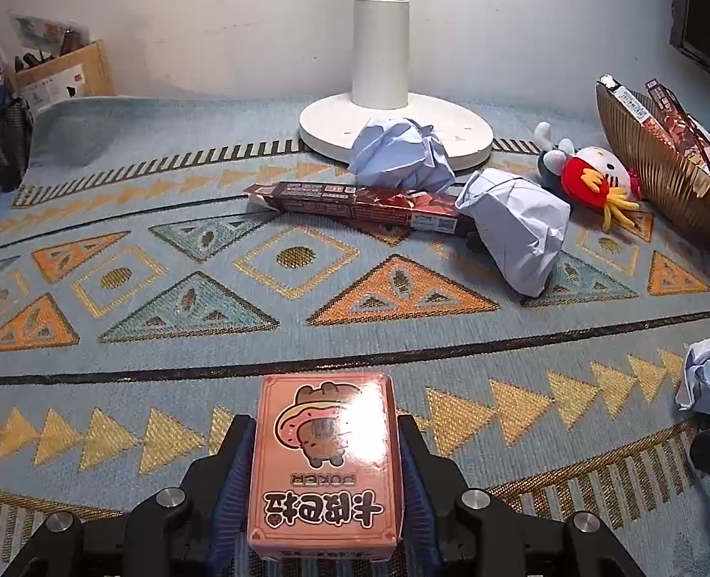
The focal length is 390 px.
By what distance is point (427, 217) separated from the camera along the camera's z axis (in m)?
0.196

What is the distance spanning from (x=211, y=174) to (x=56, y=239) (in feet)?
0.408

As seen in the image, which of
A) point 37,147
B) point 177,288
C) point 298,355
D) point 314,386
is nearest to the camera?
point 314,386

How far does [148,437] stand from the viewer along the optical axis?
120mm

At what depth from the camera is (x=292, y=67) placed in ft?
1.137

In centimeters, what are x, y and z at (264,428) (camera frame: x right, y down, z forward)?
(-2.6, 4.1, 10.5)

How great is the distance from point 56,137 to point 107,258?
19.1cm

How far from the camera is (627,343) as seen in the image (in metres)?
0.157

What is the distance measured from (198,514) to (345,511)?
0.128ft

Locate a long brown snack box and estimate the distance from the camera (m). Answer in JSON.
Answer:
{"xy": [356, 203], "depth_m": 0.199}

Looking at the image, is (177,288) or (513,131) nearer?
(177,288)

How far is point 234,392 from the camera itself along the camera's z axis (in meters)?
0.136

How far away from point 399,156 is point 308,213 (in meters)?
0.061

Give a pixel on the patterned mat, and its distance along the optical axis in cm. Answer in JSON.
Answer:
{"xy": [200, 260], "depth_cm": 19.0}

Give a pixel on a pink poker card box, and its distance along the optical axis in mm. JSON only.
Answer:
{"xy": [325, 460], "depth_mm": 99}

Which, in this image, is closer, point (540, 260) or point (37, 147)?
point (540, 260)

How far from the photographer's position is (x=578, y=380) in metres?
0.142

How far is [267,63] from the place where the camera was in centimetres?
33.9

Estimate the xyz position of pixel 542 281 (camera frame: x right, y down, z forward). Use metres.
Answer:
(0.091, -0.005, 0.170)

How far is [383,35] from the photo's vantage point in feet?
0.857
